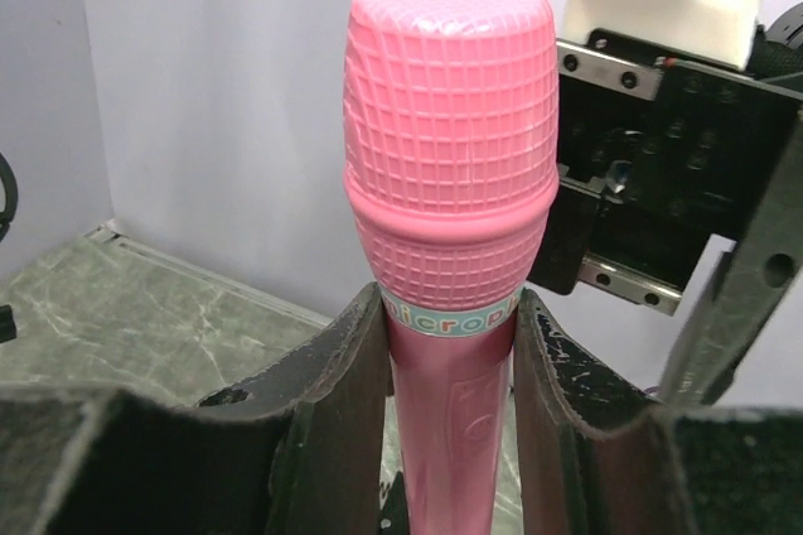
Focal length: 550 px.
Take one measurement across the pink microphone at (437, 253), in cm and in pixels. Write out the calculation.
True span ≈ 3.6 cm
Opposite edges: (366, 254), (536, 252)
Span in pixels = √((536 − 366)² + (254 − 252)²) = 170 px
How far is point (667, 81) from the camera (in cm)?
16.1
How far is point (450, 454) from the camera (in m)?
0.157
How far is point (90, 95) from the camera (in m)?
0.681
